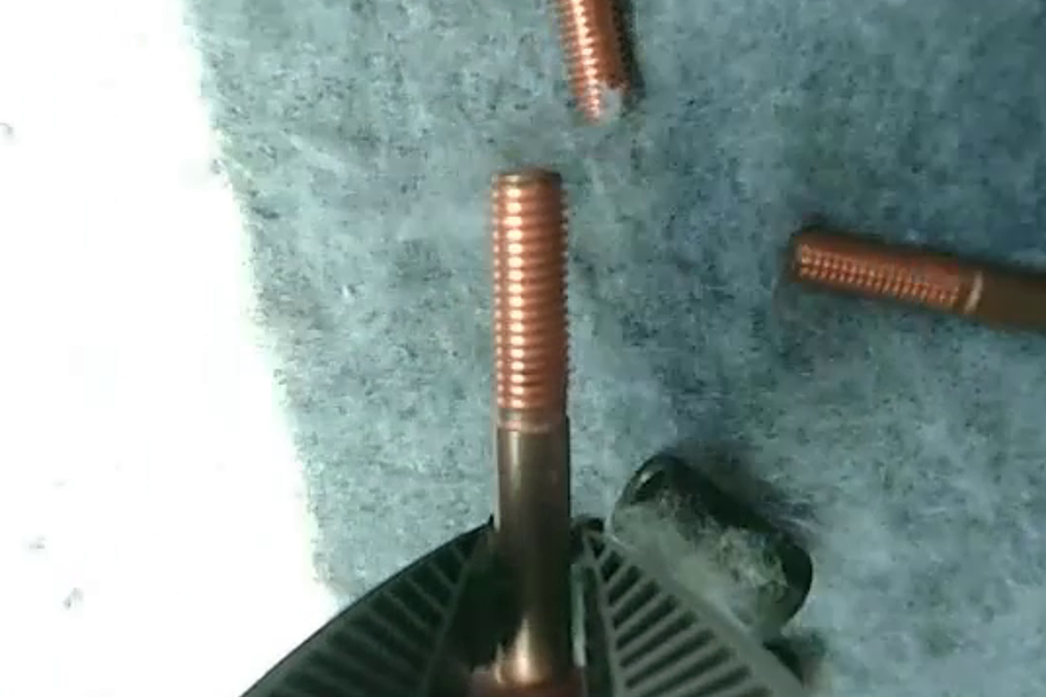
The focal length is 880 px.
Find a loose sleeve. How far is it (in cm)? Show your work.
Location: (713, 541)
Endpoints: (628, 481), (801, 605)
Apparent size = sqrt((801 - 628)**2 + (605 - 481)**2) = 213 px
Physical size ~ 3.9 cm
Distance from the camera = focal length * physical size / apparent size = 880 * 3.9 / 213 = 16.1 cm
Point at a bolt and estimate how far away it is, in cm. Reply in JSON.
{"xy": [529, 399], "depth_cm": 11.6}
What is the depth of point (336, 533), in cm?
17.6
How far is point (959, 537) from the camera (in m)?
0.171
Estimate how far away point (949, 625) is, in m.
0.180
